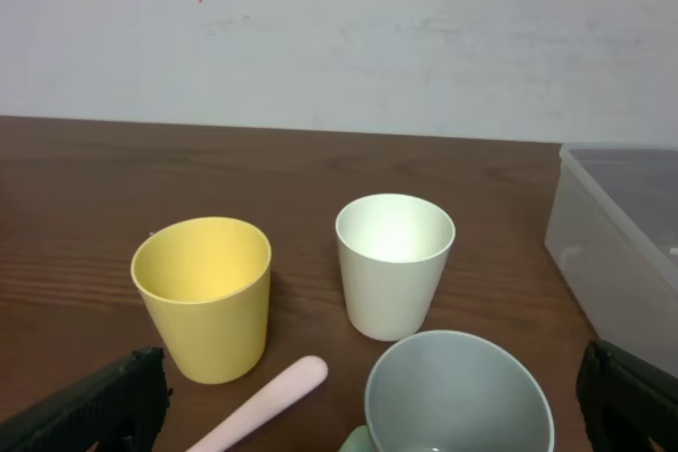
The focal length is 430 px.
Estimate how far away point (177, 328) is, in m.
0.230
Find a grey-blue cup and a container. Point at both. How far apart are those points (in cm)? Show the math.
Grey-blue cup: at (454, 398), depth: about 21.9 cm
Container: at (668, 238), depth: about 41.3 cm
Difference in the image plane: about 25.6 cm
Depth difference = 41.3 - 21.9 = 19.4 cm
Distance = sqrt(difference in the image plane^2 + depth difference^2) = sqrt(25.6^2 + 19.4^2) = 32.1 cm
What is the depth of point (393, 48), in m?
0.536
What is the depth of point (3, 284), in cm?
33.3
